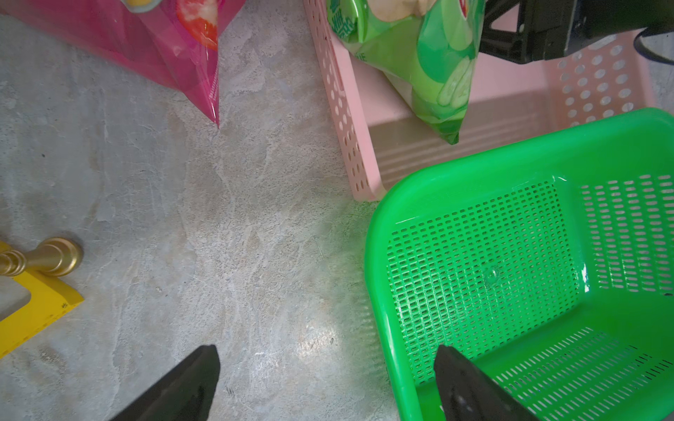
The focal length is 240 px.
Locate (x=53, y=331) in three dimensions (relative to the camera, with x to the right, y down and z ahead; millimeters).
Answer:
(-230, 88, 195)

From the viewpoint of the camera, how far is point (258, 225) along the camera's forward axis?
0.234m

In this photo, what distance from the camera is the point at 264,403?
230mm

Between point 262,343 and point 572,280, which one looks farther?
point 572,280

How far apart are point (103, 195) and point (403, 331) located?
314 millimetres

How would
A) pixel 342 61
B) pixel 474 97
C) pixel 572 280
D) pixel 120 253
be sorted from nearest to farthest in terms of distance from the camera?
pixel 342 61 → pixel 120 253 → pixel 474 97 → pixel 572 280

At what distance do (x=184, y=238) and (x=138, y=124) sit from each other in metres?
0.105

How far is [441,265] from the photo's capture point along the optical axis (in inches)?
10.68

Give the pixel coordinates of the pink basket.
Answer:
(343, 109)

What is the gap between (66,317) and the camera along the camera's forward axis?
0.646 feet

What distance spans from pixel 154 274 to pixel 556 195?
477 mm

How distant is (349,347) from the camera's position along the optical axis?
25.1 cm

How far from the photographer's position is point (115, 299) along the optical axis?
8.08 inches

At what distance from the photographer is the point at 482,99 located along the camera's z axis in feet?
0.973

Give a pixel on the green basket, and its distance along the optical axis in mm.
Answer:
(474,171), 176 mm

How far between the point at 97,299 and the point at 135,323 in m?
0.036

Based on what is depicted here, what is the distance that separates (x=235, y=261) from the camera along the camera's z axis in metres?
0.228

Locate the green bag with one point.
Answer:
(430, 66)

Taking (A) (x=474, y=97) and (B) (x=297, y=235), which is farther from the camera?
(A) (x=474, y=97)

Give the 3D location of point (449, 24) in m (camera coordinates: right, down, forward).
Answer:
(0.080, -0.121, 0.156)
